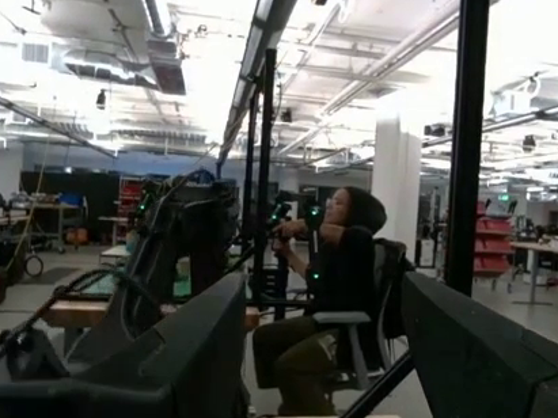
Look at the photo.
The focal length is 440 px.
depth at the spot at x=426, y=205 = 5.508 meters
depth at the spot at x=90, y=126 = 5.676 meters
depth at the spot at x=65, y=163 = 5.709 meters
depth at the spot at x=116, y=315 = 0.443 meters
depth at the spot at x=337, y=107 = 5.475 meters
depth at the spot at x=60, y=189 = 5.637 meters
